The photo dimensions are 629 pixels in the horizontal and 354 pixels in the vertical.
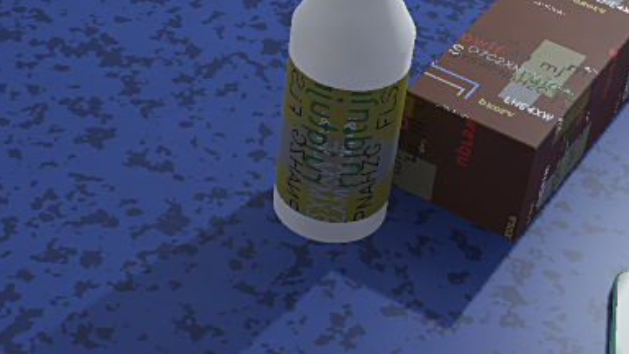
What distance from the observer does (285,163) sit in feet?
2.736

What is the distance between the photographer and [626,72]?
37.10 inches

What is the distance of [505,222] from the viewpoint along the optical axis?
859 mm

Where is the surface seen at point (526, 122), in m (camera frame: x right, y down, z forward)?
(0.116, -0.030, 0.836)

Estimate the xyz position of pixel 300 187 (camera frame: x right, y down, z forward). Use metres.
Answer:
(-0.007, 0.006, 0.832)

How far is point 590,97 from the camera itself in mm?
883

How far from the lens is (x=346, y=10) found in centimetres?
76.5

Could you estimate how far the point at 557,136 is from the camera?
2.793 feet

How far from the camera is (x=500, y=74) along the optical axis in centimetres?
86.7

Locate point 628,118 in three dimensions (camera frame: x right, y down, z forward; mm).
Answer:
(197, -36, 962)

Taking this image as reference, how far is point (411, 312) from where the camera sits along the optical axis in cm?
81.5

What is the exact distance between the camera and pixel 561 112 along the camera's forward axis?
0.846m
